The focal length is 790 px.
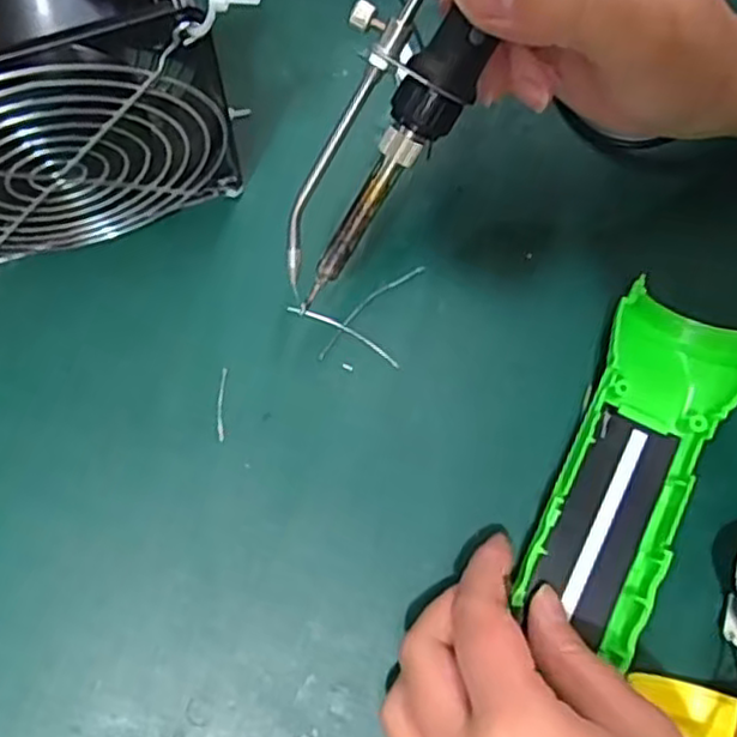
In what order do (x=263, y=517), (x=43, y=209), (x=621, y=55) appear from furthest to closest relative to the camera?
(x=263, y=517) > (x=43, y=209) > (x=621, y=55)

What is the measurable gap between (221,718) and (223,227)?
0.18 meters

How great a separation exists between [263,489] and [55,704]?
0.333ft

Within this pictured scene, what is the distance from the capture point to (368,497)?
1.001 ft

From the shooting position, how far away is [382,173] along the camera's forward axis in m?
0.24

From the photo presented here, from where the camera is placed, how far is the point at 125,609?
0.949ft

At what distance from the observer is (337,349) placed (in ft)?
1.02

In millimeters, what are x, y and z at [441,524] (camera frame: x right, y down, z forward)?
(26, 57, 303)

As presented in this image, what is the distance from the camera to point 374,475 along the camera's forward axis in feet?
1.00

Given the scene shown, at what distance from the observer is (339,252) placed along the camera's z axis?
9.87 inches

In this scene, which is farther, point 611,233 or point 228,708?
point 611,233

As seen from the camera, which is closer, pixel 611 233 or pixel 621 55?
pixel 621 55

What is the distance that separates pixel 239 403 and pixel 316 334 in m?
0.04

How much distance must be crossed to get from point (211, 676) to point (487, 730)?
4.22 inches

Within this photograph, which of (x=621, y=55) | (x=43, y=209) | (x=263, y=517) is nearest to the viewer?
(x=621, y=55)

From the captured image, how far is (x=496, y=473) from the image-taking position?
305 mm

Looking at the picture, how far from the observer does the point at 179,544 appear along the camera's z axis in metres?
0.30

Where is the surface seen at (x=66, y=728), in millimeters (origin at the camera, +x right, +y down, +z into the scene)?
(-105, 123, 279)

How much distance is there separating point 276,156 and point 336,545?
15.9 centimetres

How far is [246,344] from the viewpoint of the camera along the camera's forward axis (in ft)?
1.01

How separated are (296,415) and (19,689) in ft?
0.45

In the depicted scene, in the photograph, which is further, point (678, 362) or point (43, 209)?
point (678, 362)

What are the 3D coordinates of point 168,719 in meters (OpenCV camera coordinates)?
(-0.071, 0.121, 0.283)
